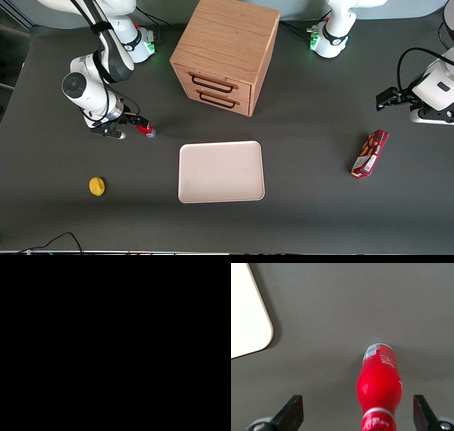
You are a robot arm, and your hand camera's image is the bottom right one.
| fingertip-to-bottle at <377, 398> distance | 2 cm |
